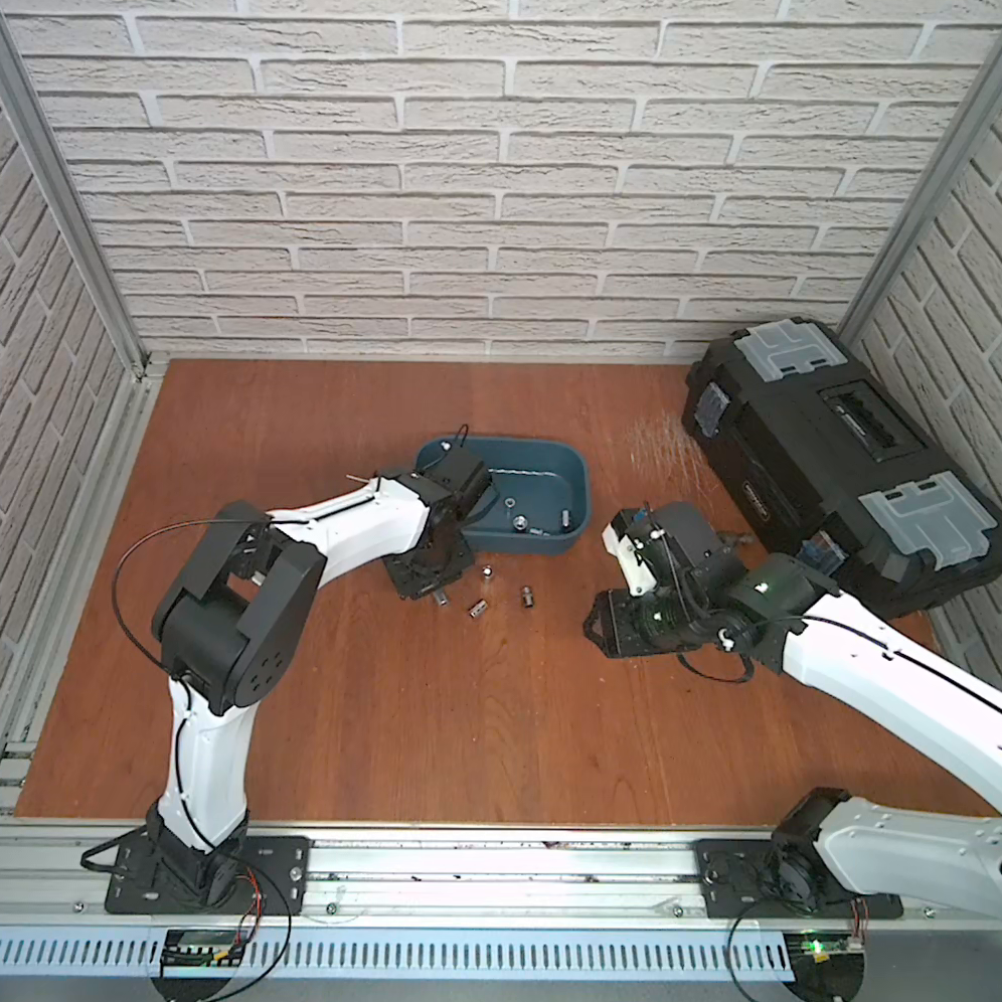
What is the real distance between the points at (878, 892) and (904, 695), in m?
0.248
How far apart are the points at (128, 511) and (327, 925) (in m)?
0.597
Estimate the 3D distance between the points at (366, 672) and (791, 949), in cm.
52.3
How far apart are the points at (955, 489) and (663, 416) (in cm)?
40.8
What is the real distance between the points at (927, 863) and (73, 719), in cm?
85.7
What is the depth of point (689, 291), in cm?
116.7
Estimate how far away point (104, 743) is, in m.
0.844
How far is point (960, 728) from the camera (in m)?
0.460
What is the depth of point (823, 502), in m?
0.862
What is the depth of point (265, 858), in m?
0.761
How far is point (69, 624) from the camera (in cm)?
95.0
